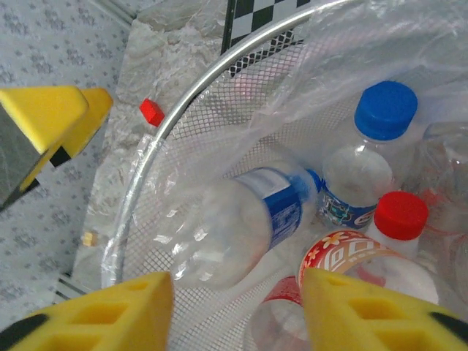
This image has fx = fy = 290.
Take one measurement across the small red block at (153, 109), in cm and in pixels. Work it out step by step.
Actual span ≈ 4.1 cm
Opposite edges: (145, 118), (158, 105)
Apparent span = √((158 - 145)² + (118 - 105)²) = 18 px
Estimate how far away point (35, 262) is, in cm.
67.0
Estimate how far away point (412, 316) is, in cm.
6.2
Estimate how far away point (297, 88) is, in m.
0.172
